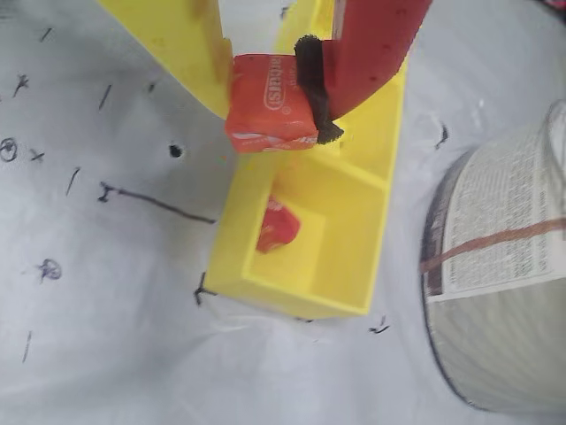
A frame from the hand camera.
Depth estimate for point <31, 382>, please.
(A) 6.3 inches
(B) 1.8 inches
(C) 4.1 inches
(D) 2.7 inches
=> C
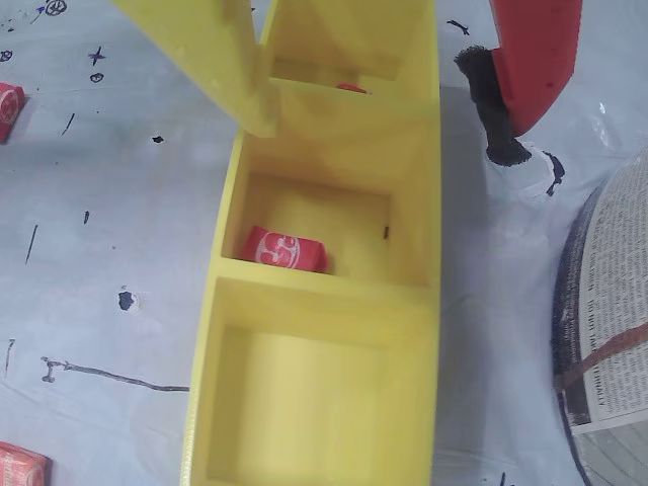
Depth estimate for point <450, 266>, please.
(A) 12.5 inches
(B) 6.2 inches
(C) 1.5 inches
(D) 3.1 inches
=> A
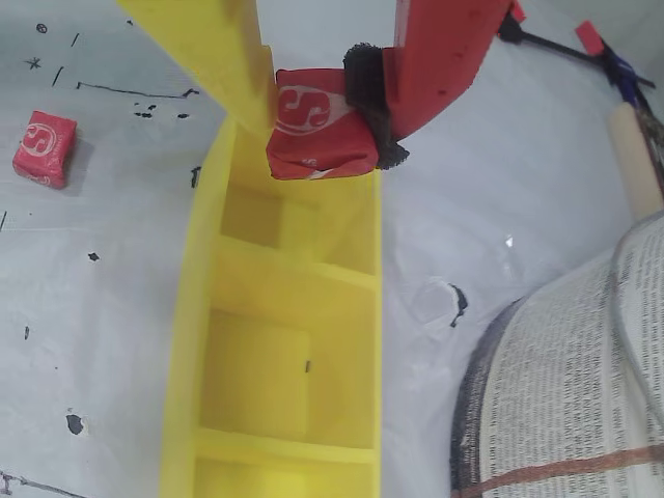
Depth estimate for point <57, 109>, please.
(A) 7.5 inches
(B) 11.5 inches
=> A
